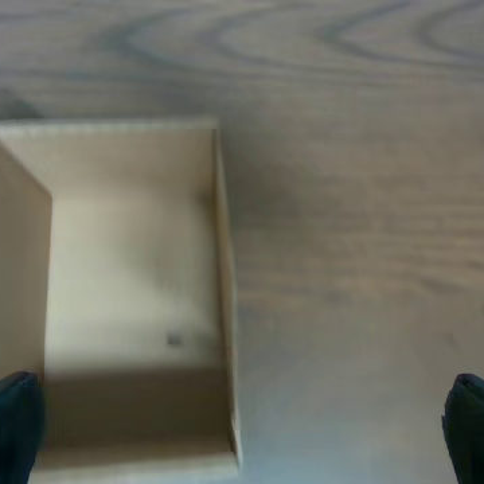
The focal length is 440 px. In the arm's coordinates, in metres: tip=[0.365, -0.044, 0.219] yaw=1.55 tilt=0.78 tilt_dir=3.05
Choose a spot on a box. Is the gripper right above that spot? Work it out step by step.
Box: pixel (24, 253)
Spot straight below the gripper: (214, 392)
Gap right in the image ≈ -0.129 m
Gap up in the image ≈ 0.084 m
Image right, in the arm's axes = (cos(yaw), sin(yaw)) = (cos(1.55), sin(1.55)) = (0.021, 1.000)
Image up, in the arm's axes = (-sin(yaw), cos(yaw)) = (-1.000, 0.021)
Move = gap right × image right + gap up × image up = -0.129 × (0.021, 1.000) + 0.084 × (-1.000, 0.021) = (-0.087, -0.127) m
Goal = tip + move = (0.365, -0.044) + (-0.087, -0.127) = (0.278, -0.171) m
Length of the move = √((-0.087)² + (-0.127)²) = 0.154 m
Lined up (within 0.02 m)? 0.154 ≥ 0.02, so no
